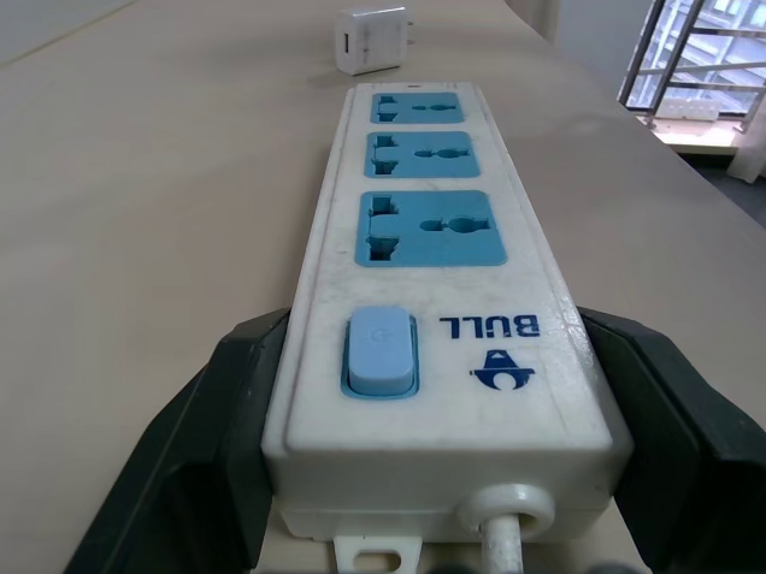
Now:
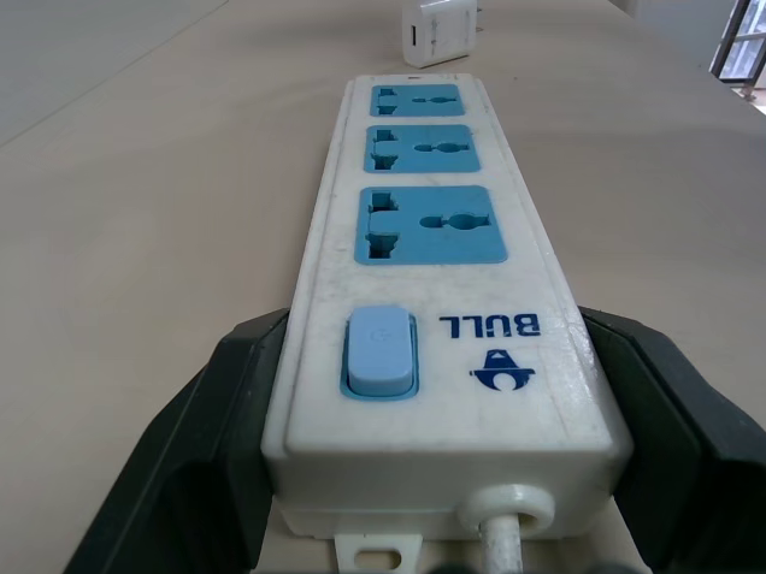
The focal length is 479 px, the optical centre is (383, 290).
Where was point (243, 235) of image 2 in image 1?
[218, 238]
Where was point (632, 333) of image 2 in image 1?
on the gripper
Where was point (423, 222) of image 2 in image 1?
[423, 225]
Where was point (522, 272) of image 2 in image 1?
[524, 273]
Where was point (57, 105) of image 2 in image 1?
out of view
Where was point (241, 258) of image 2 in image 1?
[218, 262]
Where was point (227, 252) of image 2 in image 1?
[202, 256]
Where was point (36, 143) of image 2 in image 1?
out of view
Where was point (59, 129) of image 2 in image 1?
out of view
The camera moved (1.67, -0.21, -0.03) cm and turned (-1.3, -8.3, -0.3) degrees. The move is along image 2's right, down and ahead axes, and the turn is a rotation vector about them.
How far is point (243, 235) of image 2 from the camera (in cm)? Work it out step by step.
Match in image 1: (218, 238)
Lens distortion: small
Corrected for the turn = (218, 238) rotated by (1.3, 8.3, 0.3) degrees = (292, 228)
Disparity in x = 292 - 243 = 49 px
Pixels from centre = 292 - 383 = -91 px
Depth = (focal length * move right - pixels from centre * move ahead) / disparity = (479 * 1.67 - (-91) * (-0.03)) / 49 = (799.93 - 2.73) / 49 = 797.2 / 49 = 16.3 cm
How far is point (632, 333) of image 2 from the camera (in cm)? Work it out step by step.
Match in image 1: it moves with the camera, so can't triangulate
Estimated depth: about 7.7 cm
